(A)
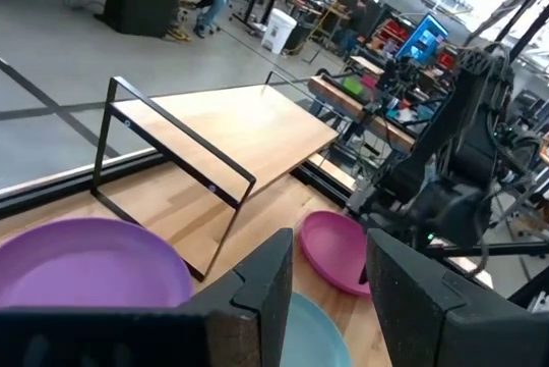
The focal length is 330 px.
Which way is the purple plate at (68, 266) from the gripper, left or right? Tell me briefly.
Left.
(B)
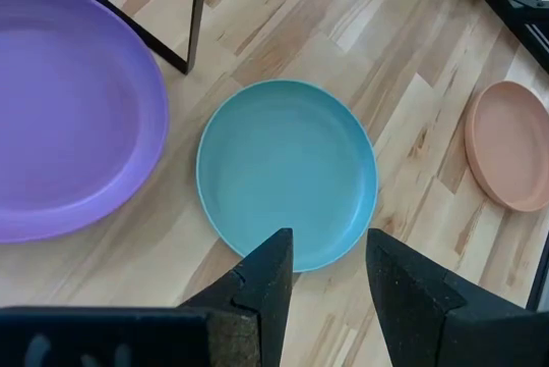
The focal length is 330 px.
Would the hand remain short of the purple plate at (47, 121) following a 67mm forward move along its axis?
Yep.
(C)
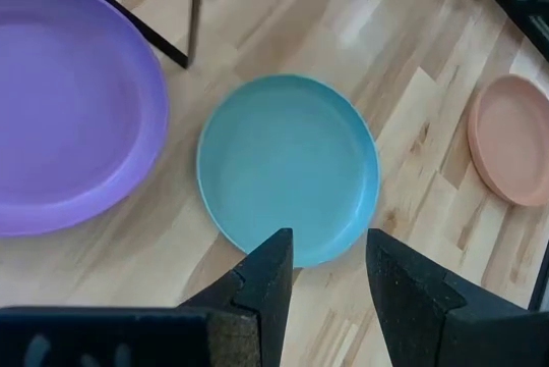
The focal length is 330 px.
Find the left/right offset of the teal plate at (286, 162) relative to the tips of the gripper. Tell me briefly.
Roughly 29mm to the left for the teal plate at (286, 162).
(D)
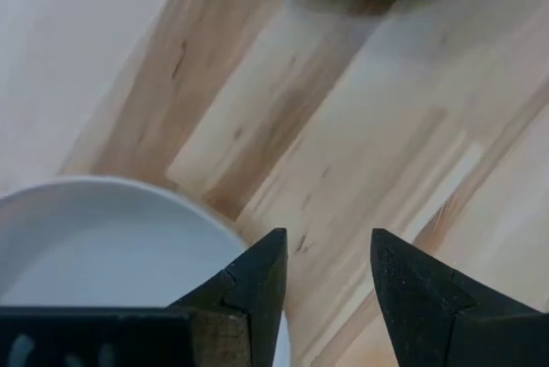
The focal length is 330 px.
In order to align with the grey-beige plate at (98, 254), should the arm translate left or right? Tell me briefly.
Easy: left.
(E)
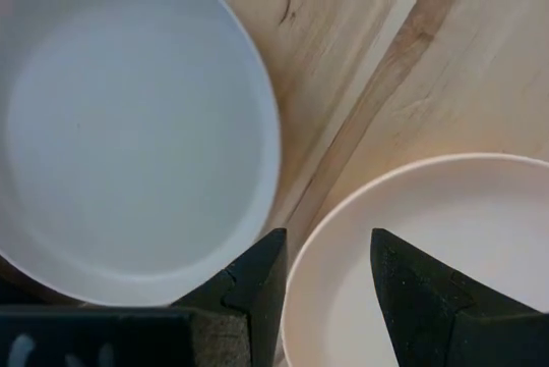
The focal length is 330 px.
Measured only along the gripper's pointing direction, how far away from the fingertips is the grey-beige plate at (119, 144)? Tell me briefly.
81mm forward.
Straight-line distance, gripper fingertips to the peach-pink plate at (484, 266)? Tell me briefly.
Looks like 113mm.
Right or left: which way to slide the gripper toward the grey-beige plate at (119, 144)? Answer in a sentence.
I'd say left.
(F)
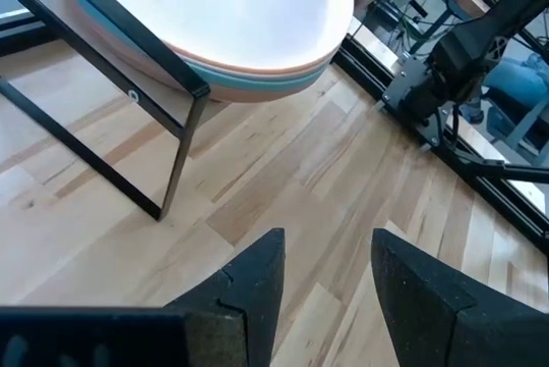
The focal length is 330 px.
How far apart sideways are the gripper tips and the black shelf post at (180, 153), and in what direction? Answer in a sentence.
It's 86mm to the left.
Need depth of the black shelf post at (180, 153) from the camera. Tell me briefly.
203mm or so.
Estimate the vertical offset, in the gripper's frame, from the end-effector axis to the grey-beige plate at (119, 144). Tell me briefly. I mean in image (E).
Target offset 16mm up.
